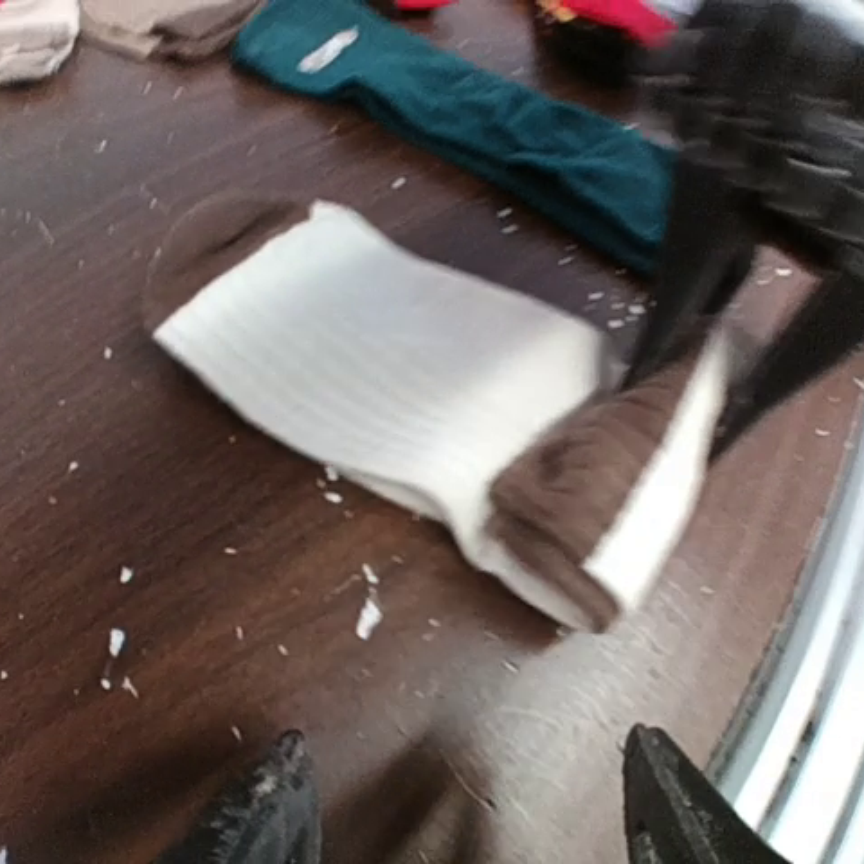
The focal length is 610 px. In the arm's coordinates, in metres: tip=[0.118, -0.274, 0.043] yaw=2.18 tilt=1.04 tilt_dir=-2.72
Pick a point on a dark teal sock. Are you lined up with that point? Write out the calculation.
Dark teal sock: at (562, 157)
Going straight down, the gripper lands at: (427, 767)
Offset right in the image ≈ 0.041 m
Offset up in the image ≈ 0.215 m
Image right, in the arm's axes = (cos(yaw), sin(yaw)) = (cos(2.18), sin(2.18)) = (-0.572, 0.820)
Image up, in the arm's axes = (-sin(yaw), cos(yaw)) = (-0.820, -0.572)
Move = offset right × image right + offset up × image up = 0.041 × (-0.572, 0.820) + 0.215 × (-0.820, -0.572) = (-0.200, -0.089) m
Target = tip + move = (0.118, -0.274) + (-0.200, -0.089) = (-0.082, -0.363) m
Length of the move = √((-0.200)² + (-0.089)²) = 0.219 m
Lined up (within 0.02 m)? 0.219 ≥ 0.02, so no
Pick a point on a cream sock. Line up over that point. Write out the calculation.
Cream sock: at (389, 364)
Going straight down, the gripper lands at: (427, 767)
Offset right in the image ≈ -0.017 m
Offset up in the image ≈ 0.098 m
Image right, in the arm's axes = (cos(yaw), sin(yaw)) = (cos(2.18), sin(2.18)) = (-0.572, 0.820)
Image up, in the arm's axes = (-sin(yaw), cos(yaw)) = (-0.820, -0.572)
Move = offset right × image right + offset up × image up = -0.017 × (-0.572, 0.820) + 0.098 × (-0.820, -0.572) = (-0.071, -0.070) m
Target = tip + move = (0.118, -0.274) + (-0.071, -0.070) = (0.047, -0.344) m
Length of the move = √((-0.071)² + (-0.070)²) = 0.100 m
Lined up before the move (within 0.02 m)? 0.100 ≥ 0.02, so no
